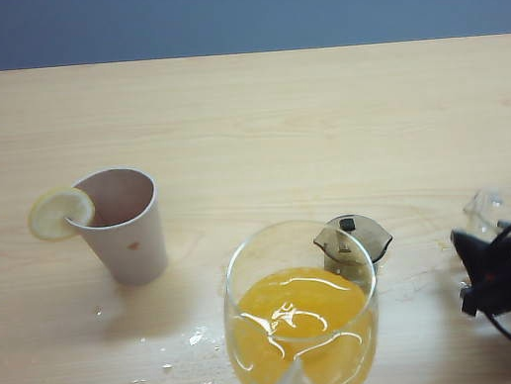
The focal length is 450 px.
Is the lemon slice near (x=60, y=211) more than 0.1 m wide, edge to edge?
no
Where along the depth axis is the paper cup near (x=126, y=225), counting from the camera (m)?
around 0.360 m
